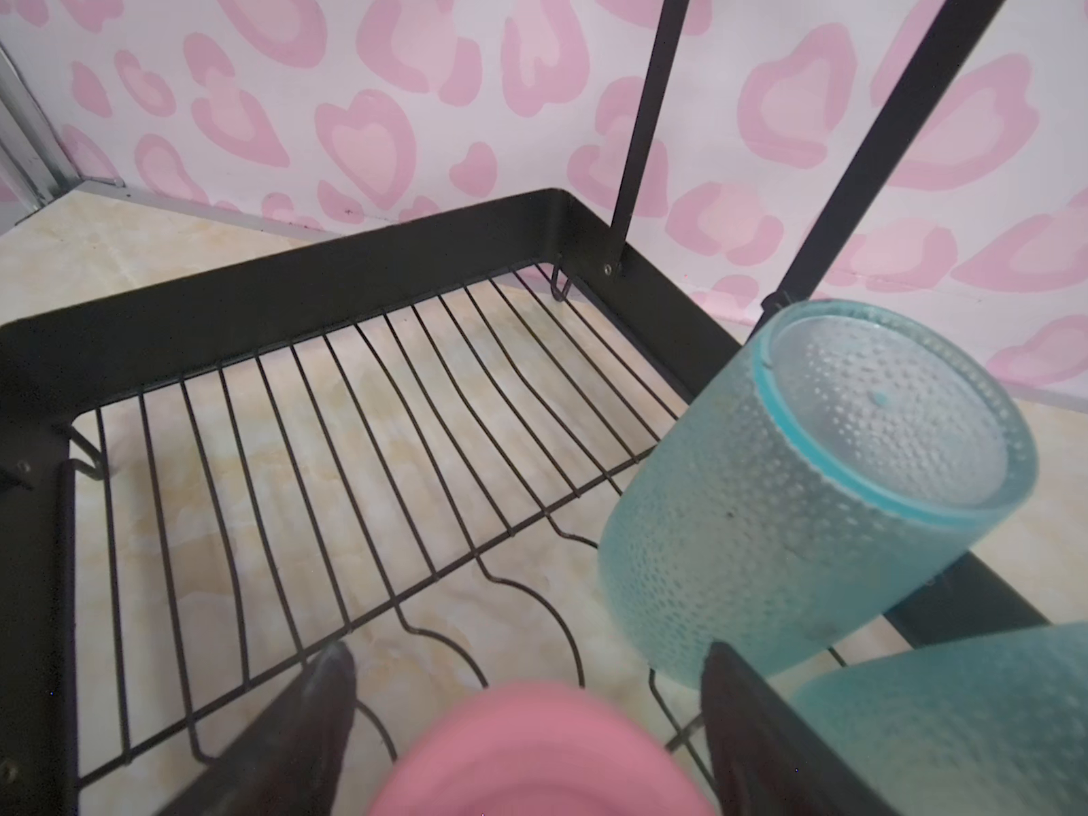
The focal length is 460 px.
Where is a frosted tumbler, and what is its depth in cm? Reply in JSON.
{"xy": [846, 460], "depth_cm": 9.0}
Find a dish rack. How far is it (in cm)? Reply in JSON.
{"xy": [338, 417], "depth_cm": 23.0}
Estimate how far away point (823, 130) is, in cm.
26.0
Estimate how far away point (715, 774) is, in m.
0.09
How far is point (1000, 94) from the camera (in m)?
0.23
